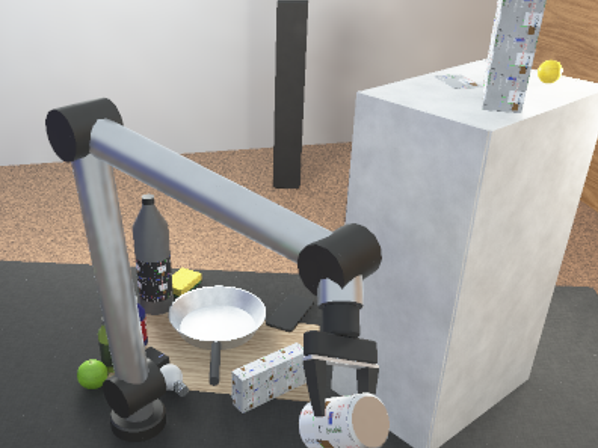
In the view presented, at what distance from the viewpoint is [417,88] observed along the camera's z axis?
118.3 centimetres

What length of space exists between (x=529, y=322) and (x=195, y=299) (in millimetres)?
800

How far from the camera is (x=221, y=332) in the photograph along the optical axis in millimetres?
1604

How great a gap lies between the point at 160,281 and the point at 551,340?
96.8 cm

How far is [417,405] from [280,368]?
0.966 feet

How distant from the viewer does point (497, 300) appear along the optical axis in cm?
123.0

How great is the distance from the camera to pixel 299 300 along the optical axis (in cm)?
173.9

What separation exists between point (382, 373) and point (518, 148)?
50.5cm

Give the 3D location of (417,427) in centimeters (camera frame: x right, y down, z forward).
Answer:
(22.8, 39.5, 127.5)

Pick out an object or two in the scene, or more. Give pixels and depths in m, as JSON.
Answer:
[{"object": "box", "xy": [268, 377], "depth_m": 1.366}, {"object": "phone", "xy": [290, 312], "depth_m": 1.687}, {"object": "bottle", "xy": [153, 258], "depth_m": 1.592}, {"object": "pan", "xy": [216, 320], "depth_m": 1.649}]

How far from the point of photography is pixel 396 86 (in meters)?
1.19

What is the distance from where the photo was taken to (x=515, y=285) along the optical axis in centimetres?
126.0

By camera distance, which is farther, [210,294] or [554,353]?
[210,294]

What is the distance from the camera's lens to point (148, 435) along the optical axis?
126.9cm

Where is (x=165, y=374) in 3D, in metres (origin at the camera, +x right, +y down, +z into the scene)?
(-0.286, 0.324, 1.384)

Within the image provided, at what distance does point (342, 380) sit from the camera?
4.619 ft
